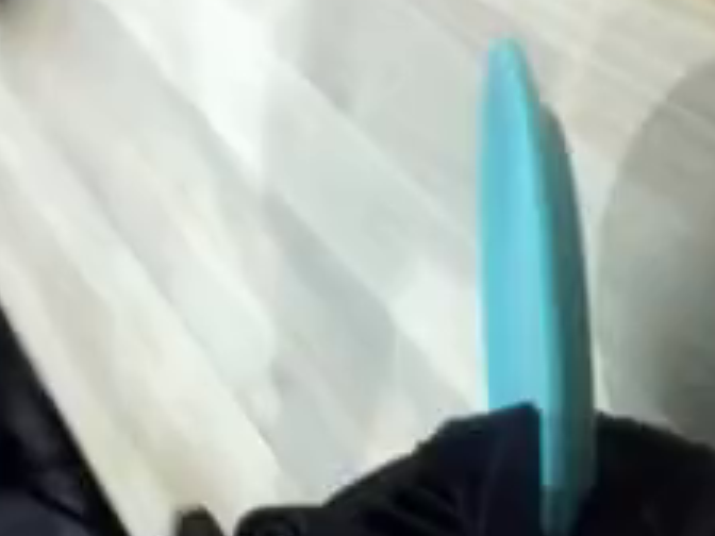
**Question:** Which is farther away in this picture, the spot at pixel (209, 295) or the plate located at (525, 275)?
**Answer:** the spot at pixel (209, 295)

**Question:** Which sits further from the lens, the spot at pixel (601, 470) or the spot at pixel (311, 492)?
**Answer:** the spot at pixel (311, 492)

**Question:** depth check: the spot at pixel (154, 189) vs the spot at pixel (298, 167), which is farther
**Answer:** the spot at pixel (154, 189)

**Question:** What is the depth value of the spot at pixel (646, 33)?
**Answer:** approximately 27.4 cm

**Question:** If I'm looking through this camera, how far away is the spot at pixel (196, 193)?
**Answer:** approximately 49.6 cm

